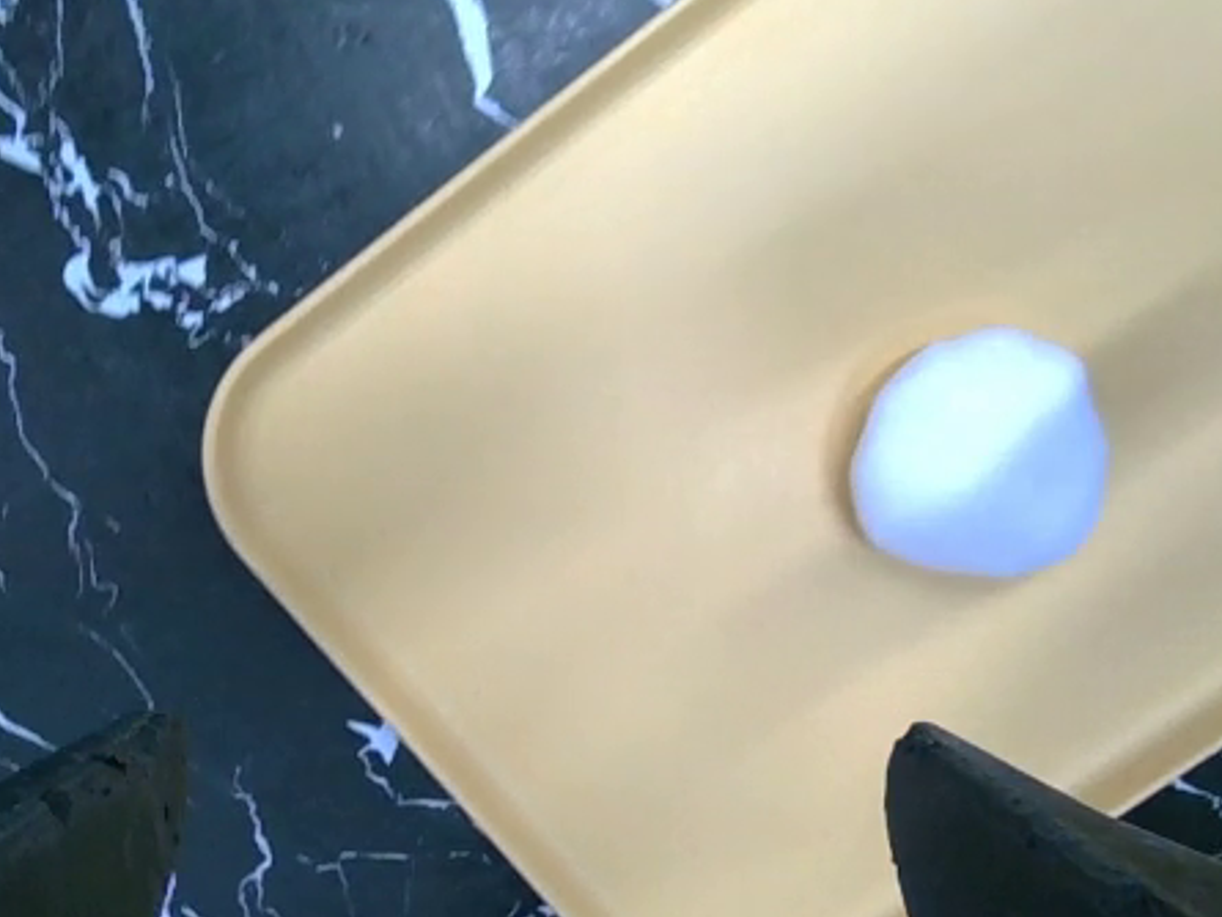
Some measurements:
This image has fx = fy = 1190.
After exchanging the two side halves of this picture, would the right half contain the dough?
=> No.
If you counted objects on each side of the photo's vertical midline, which side's count, right or left, would leave out the dough?
=> Left.
